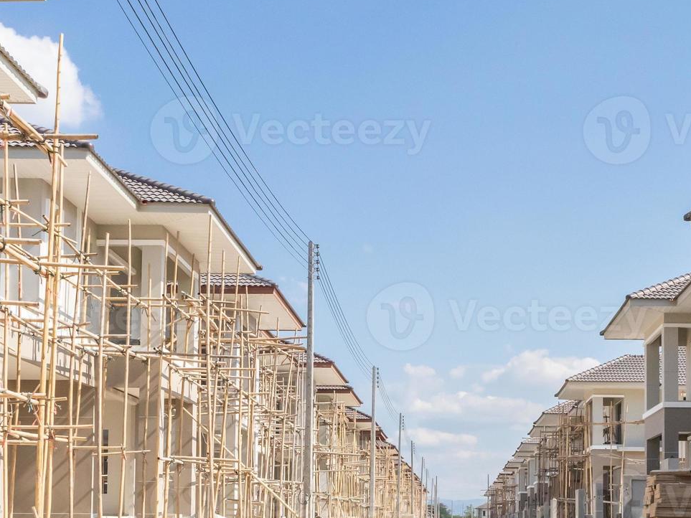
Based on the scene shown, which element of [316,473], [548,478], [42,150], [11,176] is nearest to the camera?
[42,150]

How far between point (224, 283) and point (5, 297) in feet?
56.6

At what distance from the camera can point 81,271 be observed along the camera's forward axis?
22.1m

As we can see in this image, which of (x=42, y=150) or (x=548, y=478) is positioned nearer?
(x=42, y=150)

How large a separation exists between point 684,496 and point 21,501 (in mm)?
16108

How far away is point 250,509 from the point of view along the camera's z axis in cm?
3788

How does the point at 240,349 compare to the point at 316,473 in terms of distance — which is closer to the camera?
the point at 240,349

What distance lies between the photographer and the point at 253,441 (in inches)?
1556

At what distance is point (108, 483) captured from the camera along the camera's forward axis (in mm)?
35368

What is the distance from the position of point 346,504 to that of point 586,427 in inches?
761

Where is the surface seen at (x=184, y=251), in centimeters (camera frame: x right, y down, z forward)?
(-403, -18, 3426)

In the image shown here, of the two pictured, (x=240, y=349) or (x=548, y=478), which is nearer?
(x=240, y=349)

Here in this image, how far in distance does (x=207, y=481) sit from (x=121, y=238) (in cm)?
752

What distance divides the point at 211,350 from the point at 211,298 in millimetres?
1337

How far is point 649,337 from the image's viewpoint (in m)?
40.7

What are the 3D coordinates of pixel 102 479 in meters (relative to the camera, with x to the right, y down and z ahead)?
(-5.05, 4.61, 28.48)

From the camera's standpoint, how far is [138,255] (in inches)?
1276

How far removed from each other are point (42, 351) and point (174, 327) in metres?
12.0

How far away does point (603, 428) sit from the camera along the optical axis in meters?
56.9

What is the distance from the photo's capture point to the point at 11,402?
2169 centimetres

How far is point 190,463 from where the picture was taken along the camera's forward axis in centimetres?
3141

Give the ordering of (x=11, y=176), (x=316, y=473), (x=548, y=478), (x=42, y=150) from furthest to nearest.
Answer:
(x=548, y=478) > (x=316, y=473) > (x=11, y=176) > (x=42, y=150)

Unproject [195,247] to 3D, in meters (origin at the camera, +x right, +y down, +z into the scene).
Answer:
(-3.69, -0.27, 33.83)
